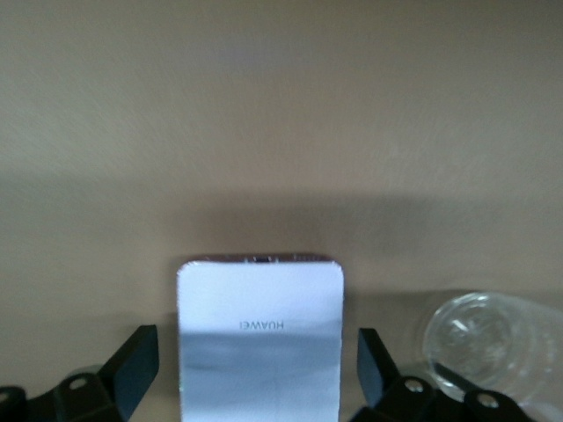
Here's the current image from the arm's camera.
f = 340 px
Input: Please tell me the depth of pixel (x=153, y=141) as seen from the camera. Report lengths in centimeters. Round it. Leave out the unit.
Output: 16
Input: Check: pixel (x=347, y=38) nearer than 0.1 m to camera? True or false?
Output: false
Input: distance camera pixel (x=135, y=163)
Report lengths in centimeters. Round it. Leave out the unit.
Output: 16
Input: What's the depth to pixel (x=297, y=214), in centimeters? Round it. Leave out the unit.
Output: 17
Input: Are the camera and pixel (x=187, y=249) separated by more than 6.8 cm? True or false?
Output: true
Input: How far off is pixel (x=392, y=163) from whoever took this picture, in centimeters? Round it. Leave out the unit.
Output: 17
